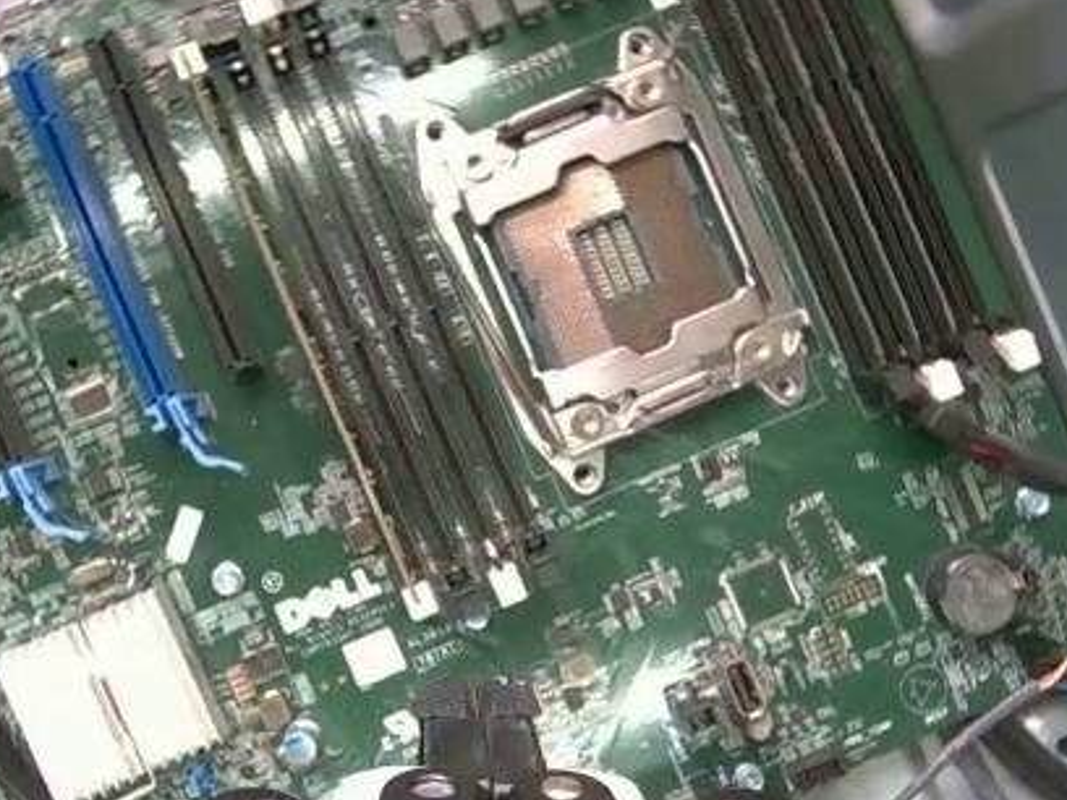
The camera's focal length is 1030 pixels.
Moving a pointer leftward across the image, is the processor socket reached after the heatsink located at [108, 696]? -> no
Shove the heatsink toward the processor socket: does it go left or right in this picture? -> right
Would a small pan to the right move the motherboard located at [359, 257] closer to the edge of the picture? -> yes
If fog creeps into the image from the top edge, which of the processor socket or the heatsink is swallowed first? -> the processor socket
